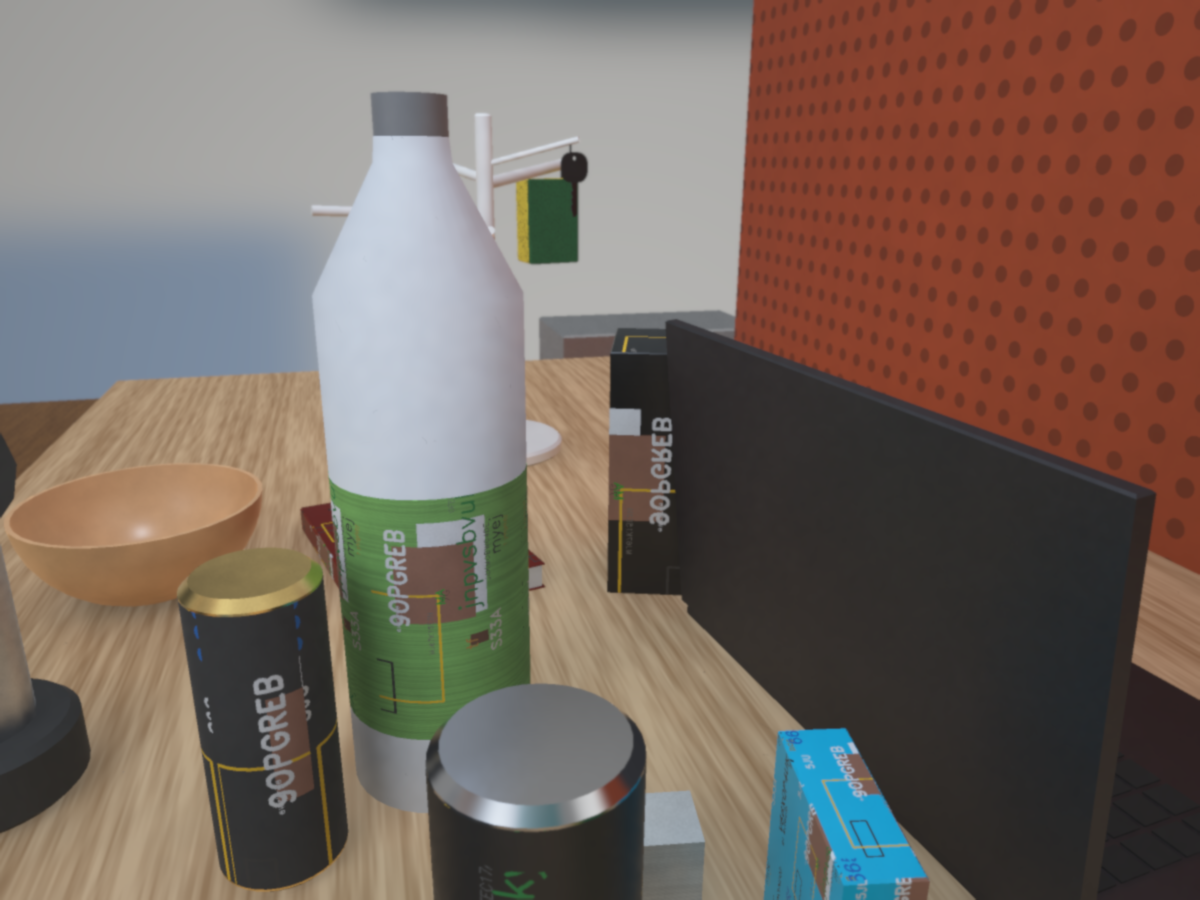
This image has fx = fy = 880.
How far would I have to move to get from pixel <226, 603> to pixel <253, 418> in a straight line?
A: 753 mm
B: 517 mm
A
What depth would a depth sensor at the camera report for the box @ <641, 468>?
A: 2127 mm
B: 4066 mm
C: 1113 mm
D: 582 mm
D
Is pixel <426, 427> more remote from the camera than pixel <253, 418>?
A: Yes
B: No
B
Looking at this photo, what's the depth of the block @ <672, 848>?
A: 347 mm
B: 2815 mm
C: 1401 mm
D: 698 mm
A
